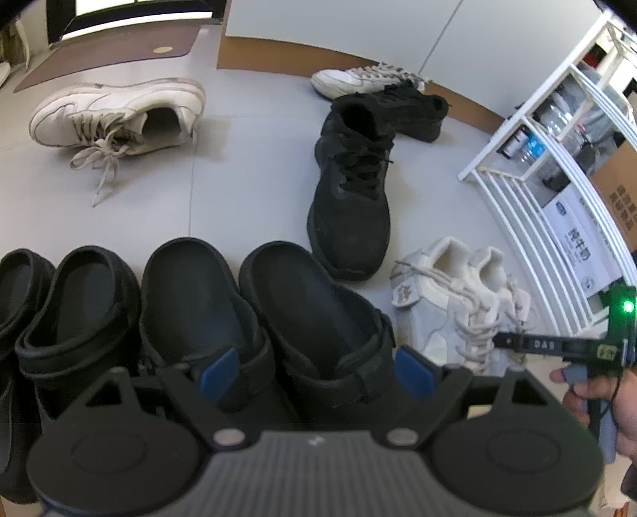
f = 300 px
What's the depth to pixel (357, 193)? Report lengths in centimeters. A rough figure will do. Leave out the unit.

33

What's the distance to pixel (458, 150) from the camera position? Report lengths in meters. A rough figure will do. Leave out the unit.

0.64

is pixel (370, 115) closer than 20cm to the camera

no

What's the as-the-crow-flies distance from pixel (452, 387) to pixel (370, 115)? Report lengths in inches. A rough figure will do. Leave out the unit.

17

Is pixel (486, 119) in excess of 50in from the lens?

no

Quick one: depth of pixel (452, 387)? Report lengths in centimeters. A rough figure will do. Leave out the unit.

8

